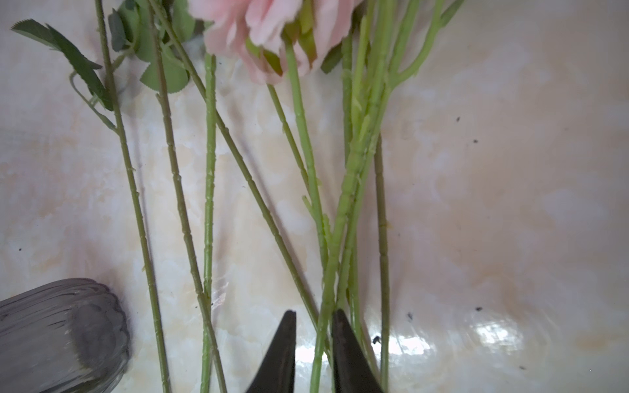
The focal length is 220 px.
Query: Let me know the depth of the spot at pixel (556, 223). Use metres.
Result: Approximately 0.094 m
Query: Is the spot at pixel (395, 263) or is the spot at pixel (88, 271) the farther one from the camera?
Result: The spot at pixel (88, 271)
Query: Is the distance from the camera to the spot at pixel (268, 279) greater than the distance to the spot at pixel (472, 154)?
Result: Yes
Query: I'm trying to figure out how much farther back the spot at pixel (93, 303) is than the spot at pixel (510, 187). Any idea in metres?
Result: Approximately 0.076 m
